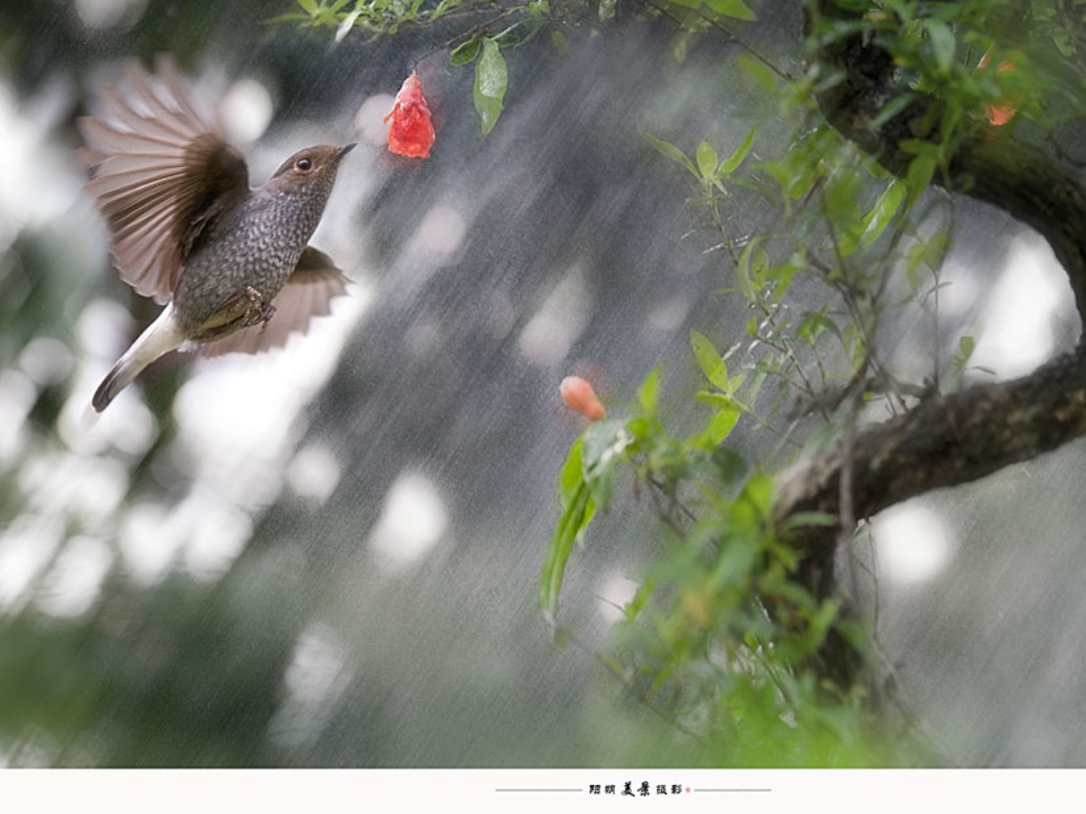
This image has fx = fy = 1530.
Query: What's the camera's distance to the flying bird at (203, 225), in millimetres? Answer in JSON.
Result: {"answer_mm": 549}
